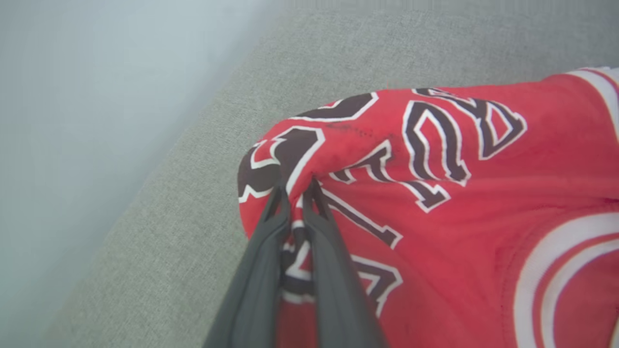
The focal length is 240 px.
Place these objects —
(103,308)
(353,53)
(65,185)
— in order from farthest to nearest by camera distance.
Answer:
(65,185)
(353,53)
(103,308)

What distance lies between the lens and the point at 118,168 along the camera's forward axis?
312mm

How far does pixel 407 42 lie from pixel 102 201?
422 millimetres

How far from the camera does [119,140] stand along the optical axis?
30.1cm

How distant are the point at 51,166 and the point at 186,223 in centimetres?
21.3

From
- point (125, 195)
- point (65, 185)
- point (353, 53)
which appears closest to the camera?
point (353, 53)

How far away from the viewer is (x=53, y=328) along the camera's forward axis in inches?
6.83

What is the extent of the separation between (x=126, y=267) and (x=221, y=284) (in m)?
0.09

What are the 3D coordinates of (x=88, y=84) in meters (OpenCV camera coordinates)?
(-0.240, -0.090, 0.247)

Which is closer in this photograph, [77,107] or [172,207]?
[172,207]

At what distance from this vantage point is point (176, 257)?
0.17 meters

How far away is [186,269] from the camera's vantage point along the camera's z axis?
16.8cm

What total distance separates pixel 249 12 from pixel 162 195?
0.30m

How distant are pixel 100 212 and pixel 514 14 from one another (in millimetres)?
540

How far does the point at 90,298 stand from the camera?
0.18 m

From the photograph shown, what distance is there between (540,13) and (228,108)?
32.1 centimetres

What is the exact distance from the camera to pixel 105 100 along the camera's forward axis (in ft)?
0.88

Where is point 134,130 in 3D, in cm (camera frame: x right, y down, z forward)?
(-23.1, -4.8, 30.8)

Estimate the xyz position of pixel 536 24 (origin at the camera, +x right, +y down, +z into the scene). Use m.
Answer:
(0.217, -0.135, 0.210)

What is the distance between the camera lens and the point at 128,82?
278 millimetres

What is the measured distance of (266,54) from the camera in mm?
223

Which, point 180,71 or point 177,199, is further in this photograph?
point 180,71

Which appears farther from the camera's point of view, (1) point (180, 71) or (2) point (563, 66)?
(1) point (180, 71)
